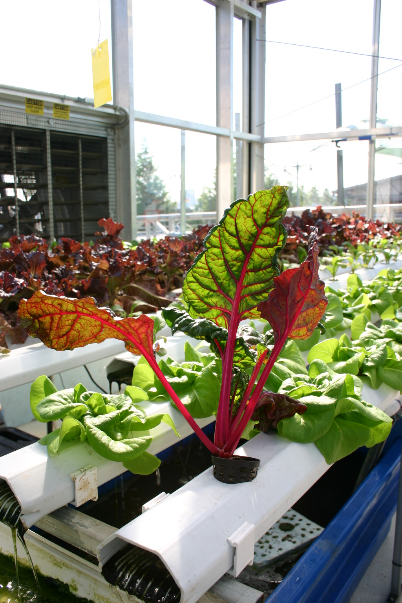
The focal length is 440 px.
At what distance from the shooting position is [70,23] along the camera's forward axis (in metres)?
3.97

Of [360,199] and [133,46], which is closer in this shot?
[133,46]

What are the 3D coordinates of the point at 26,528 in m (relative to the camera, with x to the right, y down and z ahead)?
(-0.22, 0.28, 0.55)

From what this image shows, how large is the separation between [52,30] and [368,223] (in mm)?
3276

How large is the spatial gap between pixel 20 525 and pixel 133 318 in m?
0.29

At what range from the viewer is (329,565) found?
29.8 inches

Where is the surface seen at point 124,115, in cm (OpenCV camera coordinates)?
(-72, -176, 418)

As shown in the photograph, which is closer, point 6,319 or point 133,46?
point 6,319

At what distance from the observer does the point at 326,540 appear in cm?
79

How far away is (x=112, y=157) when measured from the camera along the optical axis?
418cm

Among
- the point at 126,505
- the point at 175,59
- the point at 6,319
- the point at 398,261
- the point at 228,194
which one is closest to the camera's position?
the point at 126,505

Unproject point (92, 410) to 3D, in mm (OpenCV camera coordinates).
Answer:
(-170, 170, 690)

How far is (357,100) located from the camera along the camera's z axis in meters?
6.60

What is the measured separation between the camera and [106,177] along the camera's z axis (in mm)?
4129

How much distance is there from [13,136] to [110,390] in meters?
2.91

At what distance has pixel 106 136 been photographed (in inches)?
161

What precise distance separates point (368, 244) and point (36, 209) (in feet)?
8.46

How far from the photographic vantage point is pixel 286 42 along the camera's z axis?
708 cm

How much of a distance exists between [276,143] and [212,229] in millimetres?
7283

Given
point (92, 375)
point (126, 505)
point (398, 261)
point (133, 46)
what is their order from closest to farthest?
point (126, 505) → point (92, 375) → point (398, 261) → point (133, 46)

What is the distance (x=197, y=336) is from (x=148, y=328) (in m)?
0.09

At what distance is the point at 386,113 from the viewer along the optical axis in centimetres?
639

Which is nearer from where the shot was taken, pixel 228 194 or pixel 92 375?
pixel 92 375
